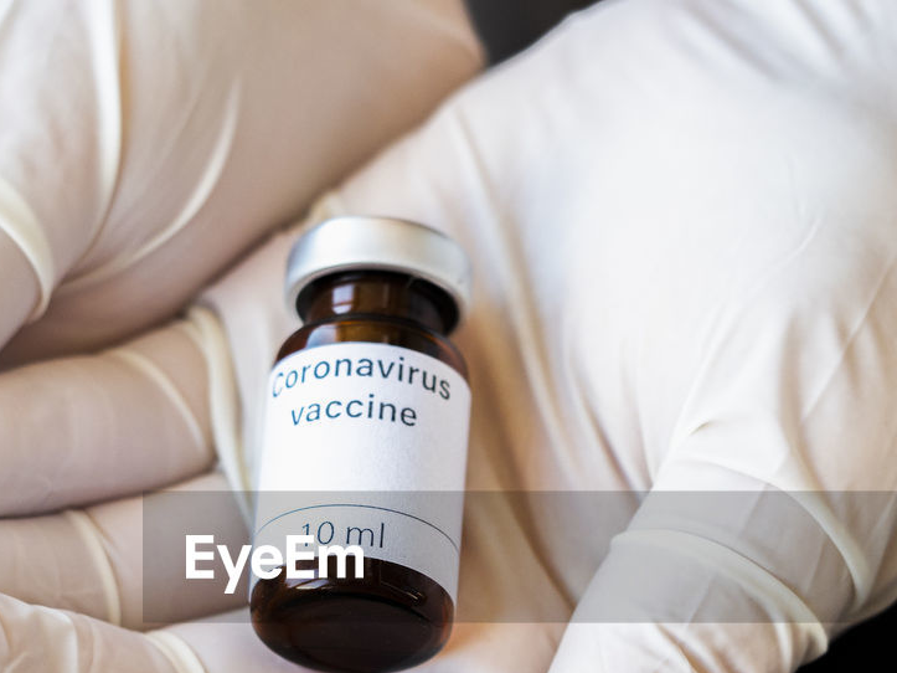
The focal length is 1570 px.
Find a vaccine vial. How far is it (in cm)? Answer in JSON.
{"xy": [364, 448], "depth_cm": 16.8}
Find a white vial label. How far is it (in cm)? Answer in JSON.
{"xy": [365, 457], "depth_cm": 16.8}
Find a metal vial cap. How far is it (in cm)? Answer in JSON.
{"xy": [379, 255], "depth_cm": 17.9}
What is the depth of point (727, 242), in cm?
18.5
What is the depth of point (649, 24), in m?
0.212
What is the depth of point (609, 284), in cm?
19.4
